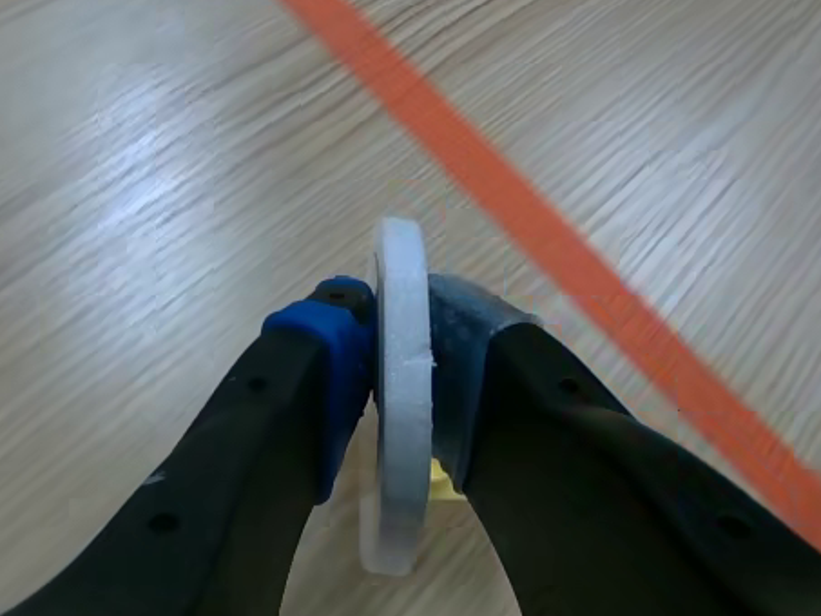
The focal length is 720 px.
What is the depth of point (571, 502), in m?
0.104
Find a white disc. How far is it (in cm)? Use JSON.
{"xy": [396, 497], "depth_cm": 12.8}
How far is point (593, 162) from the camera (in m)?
0.235
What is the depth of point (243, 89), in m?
0.214
